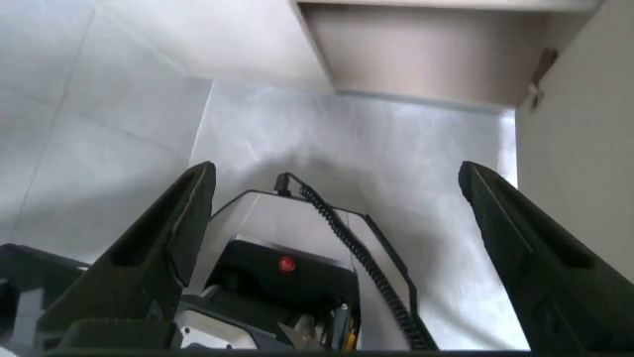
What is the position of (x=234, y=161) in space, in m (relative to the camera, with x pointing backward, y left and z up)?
(-0.948, 0.234, 0.051)

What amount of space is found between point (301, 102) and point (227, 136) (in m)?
0.244

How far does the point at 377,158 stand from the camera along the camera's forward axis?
834 millimetres

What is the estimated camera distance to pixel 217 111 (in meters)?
0.975

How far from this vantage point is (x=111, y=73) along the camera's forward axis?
27.97 inches

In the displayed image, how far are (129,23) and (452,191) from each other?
82.3 cm

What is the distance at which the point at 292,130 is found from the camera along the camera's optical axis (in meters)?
0.902

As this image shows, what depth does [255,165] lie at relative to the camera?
930 millimetres

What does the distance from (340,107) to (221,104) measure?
1.193ft

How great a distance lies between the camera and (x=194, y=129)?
98.0 cm

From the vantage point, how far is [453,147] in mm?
782

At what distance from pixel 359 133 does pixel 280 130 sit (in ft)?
0.721

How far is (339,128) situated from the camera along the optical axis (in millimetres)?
867

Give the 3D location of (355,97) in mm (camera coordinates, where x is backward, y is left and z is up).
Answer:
(-854, -106, 213)

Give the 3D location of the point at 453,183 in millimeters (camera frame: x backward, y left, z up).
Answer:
(-765, -326, -12)

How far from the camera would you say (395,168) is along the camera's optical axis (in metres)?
0.820

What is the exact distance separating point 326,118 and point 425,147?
0.268 meters
